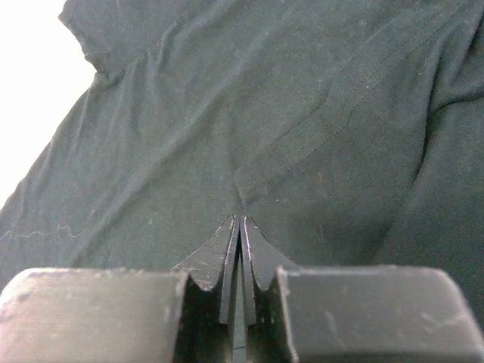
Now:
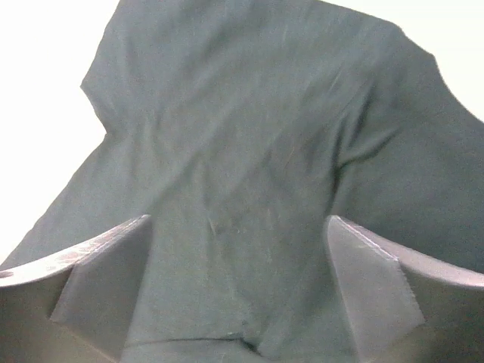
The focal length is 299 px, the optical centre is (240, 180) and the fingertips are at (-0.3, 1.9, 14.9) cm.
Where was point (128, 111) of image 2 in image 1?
[124, 46]
